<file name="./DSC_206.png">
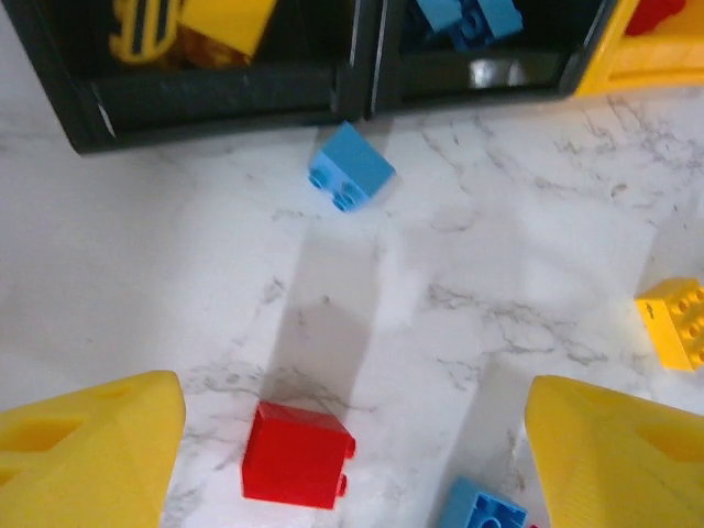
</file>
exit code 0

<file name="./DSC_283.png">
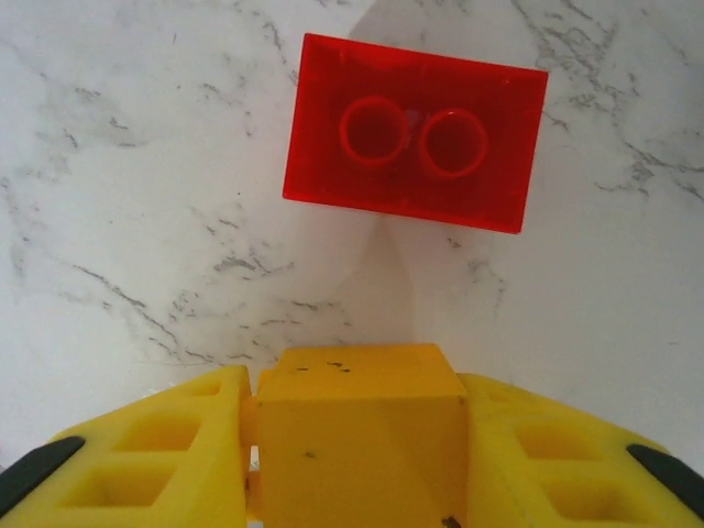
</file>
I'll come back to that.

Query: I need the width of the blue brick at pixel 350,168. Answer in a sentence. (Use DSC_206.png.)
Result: The blue brick at pixel 350,168 has a width of 32 millimetres.
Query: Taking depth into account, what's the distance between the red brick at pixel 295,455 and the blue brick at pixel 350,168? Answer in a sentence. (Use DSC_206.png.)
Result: As the crow flies, the red brick at pixel 295,455 to the blue brick at pixel 350,168 is 122 millimetres.
